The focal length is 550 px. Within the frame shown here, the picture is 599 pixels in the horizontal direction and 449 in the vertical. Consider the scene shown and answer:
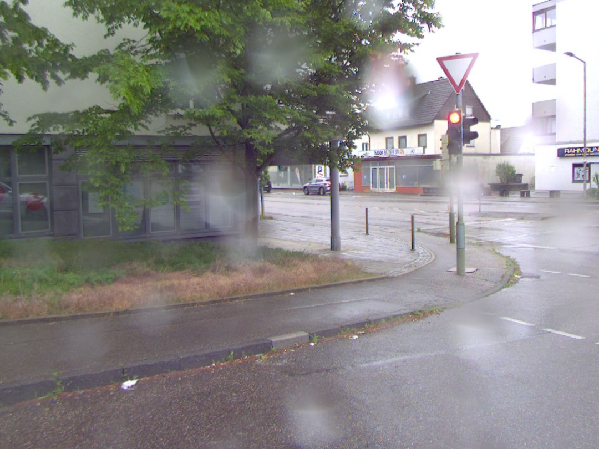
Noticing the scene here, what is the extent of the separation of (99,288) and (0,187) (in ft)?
18.7

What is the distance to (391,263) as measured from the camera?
460 inches

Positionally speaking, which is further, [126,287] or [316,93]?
[316,93]

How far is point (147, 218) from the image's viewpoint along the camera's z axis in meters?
12.4

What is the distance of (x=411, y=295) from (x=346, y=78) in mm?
4614

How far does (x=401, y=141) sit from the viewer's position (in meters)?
53.9

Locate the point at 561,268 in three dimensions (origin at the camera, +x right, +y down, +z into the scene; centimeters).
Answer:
(566, 90, 1176)

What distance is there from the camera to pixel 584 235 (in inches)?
671

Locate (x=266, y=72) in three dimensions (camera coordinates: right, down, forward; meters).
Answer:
(-0.49, -2.19, 8.12)

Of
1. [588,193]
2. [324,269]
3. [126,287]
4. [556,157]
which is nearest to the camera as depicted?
[126,287]

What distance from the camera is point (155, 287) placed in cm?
713

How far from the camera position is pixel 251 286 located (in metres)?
7.74

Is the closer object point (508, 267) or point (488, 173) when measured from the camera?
point (508, 267)

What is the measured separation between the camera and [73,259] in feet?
27.3

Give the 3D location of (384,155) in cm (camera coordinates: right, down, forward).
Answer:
(828, -649, 5296)

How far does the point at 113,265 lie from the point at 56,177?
13.7ft

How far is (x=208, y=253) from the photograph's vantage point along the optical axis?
32.2 ft

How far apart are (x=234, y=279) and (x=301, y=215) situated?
19.7 meters

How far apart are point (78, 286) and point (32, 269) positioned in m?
0.64

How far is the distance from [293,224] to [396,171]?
31.6 meters

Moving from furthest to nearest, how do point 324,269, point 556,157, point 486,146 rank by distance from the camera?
point 486,146 > point 556,157 > point 324,269

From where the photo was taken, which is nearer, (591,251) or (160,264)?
(160,264)

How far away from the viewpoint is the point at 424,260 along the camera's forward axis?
40.2 ft
